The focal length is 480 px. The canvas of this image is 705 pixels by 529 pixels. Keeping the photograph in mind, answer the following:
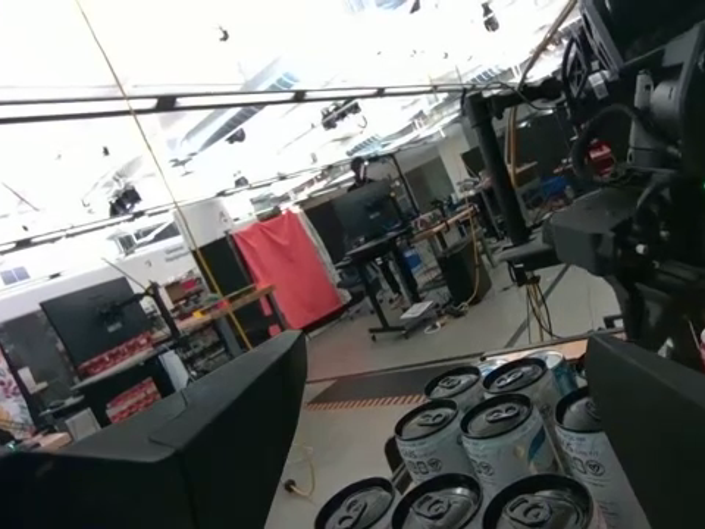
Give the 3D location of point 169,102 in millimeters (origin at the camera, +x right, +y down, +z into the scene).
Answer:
(-1113, -998, 3056)

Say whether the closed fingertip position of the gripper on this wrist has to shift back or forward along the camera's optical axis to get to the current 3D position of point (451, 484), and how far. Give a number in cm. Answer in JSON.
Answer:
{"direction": "forward", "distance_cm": 16.4}

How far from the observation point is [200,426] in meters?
0.065

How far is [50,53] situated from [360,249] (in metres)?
2.634

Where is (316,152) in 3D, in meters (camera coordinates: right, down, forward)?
(-0.395, -1.285, 5.535)

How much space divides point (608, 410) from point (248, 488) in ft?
0.228

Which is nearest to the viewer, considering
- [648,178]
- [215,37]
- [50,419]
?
[648,178]

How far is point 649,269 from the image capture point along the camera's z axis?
30.4 centimetres

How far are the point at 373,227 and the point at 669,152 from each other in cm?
434.0

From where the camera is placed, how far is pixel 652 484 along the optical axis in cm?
7.7

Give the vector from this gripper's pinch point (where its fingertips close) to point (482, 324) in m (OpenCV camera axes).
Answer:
(1.085, 0.485, 3.835)

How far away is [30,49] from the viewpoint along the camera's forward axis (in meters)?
3.062

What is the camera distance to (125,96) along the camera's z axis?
110.34 inches

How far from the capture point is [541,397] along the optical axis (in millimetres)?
334

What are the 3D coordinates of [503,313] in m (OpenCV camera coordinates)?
(1.292, 0.421, 3.959)

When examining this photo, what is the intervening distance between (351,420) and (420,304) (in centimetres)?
175.7

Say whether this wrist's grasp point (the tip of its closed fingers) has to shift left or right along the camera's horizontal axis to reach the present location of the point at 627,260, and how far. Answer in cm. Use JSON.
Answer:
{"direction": "right", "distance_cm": 14.2}

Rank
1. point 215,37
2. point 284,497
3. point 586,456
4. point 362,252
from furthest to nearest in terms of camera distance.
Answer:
1. point 362,252
2. point 215,37
3. point 284,497
4. point 586,456

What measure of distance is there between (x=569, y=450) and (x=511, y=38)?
18.467ft

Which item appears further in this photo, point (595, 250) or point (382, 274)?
point (382, 274)

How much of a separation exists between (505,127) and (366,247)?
3.354 m

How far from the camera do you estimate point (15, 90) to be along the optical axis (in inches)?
96.33

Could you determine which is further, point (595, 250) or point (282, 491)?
point (282, 491)

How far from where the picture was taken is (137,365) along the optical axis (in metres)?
3.175

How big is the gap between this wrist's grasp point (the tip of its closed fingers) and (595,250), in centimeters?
21.0

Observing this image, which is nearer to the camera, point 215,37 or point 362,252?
point 215,37

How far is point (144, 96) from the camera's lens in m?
2.904
